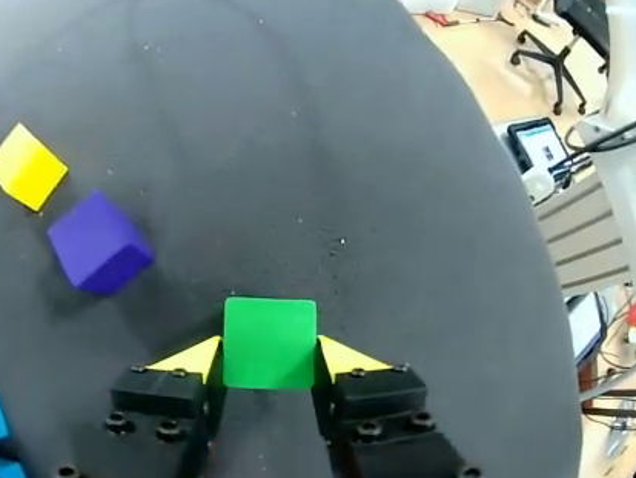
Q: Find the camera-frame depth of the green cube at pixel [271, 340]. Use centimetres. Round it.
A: About 10cm.
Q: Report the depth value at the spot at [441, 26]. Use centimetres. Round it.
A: About 133cm.
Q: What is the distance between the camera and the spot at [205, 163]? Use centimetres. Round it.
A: About 15cm.
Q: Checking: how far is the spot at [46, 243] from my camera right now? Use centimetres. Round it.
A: About 12cm.
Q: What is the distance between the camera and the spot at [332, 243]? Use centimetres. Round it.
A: About 15cm.
